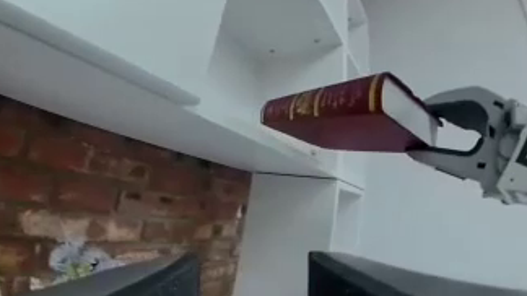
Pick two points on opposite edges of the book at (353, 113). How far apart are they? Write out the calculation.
Physical size ≈ 22.5 cm
Opposite edges: (262, 113), (428, 113)
Size in the image = 428 - 262 = 166 px
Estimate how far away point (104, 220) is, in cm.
40.0
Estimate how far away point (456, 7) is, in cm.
94.4
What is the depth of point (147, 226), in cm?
47.1
